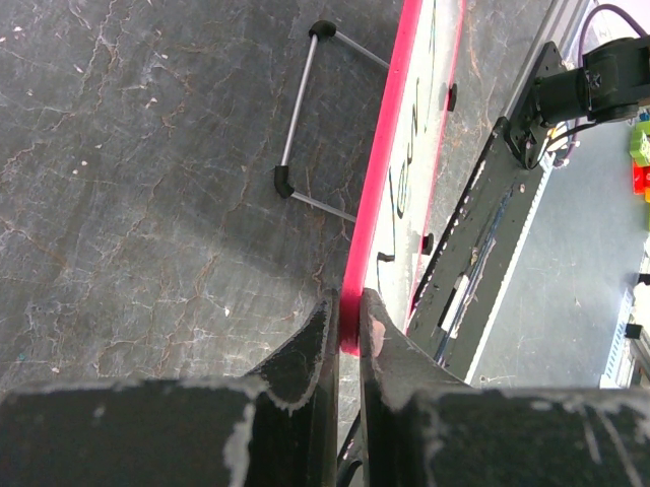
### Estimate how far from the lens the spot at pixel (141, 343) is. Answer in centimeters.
28.8 centimeters.

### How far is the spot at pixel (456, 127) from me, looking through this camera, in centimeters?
48.3 centimeters.

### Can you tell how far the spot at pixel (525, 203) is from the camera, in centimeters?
56.1 centimeters.

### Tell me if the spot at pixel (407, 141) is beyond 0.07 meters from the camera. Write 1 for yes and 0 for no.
1

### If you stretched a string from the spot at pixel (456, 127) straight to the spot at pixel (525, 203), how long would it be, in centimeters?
16.1 centimeters.

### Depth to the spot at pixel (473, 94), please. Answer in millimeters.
503 millimeters.

